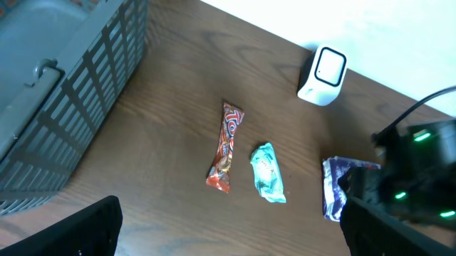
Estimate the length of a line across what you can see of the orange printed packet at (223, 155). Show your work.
Actual span ≈ 17.2 cm
Edges: (217, 187), (233, 106)
Apparent span = √((233 - 217)² + (187 - 106)²) = 83 px
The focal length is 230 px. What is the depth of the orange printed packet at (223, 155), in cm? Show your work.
Depth = focal length · actual span / apparent span = 230 · 17.2 / 83 = 47.7 cm
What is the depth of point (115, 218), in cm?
9.6
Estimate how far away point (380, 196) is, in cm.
32.8
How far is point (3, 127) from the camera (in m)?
0.161
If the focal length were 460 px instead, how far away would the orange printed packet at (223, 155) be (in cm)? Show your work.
Depth = focal length · actual span / apparent span = 460 · 17.2 / 83 = 95.3 cm
